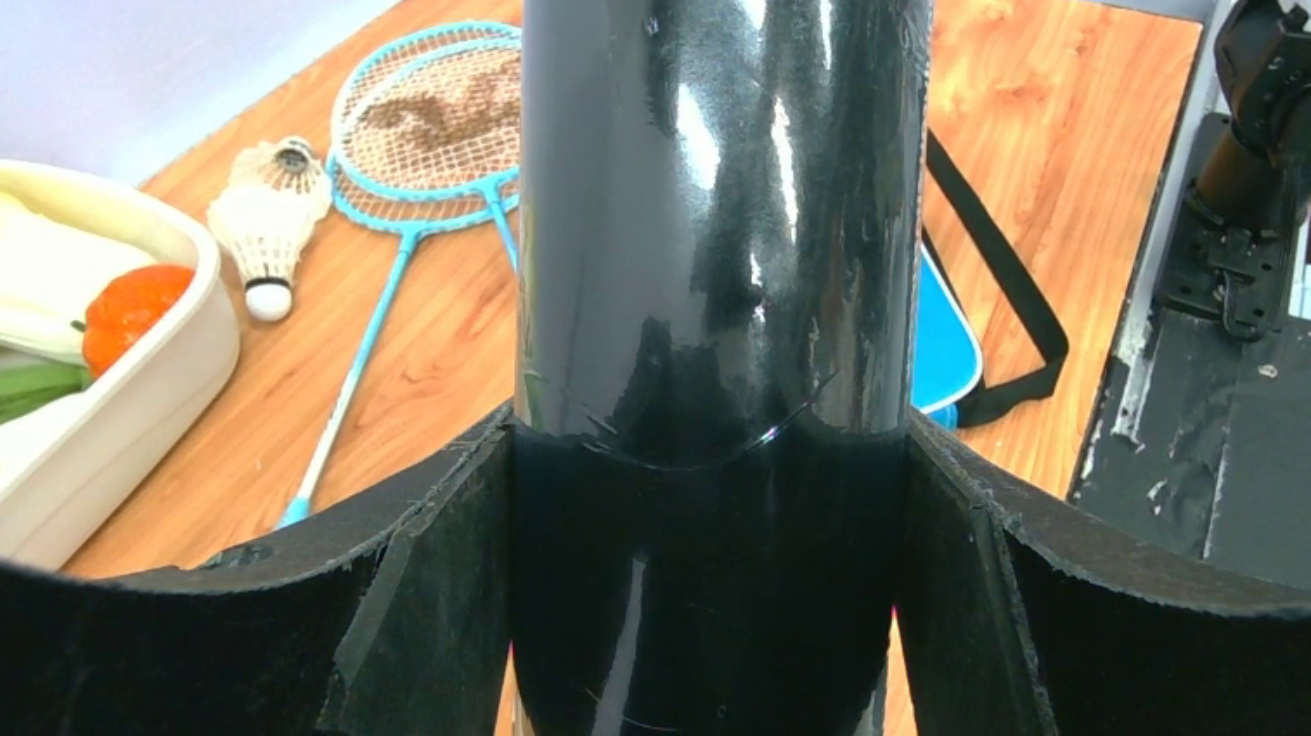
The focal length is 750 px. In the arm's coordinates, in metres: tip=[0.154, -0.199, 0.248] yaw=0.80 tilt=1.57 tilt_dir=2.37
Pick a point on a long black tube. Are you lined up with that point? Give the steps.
Long black tube: at (731, 21)
Where the gripper would land if it went straight down: (709, 415)
Offset right in the image: about 0.010 m
Offset up in the image: about 0.007 m
Image right, in the arm's axes = (cos(yaw), sin(yaw)) = (cos(0.80), sin(0.80)) = (0.697, 0.717)
Image up, in the arm's axes = (-sin(yaw), cos(yaw)) = (-0.717, 0.697)
Move = offset right * image right + offset up * image up = 0.010 * (0.697, 0.717) + 0.007 * (-0.717, 0.697) = (0.002, 0.012) m
Goal = tip + move = (0.154, -0.199) + (0.002, 0.012) = (0.156, -0.187) m
Distance to move = sqrt(0.002^2 + 0.012^2) = 0.012 m
Lined up (within 0.02 m)? 0.012 < 0.02, so yes
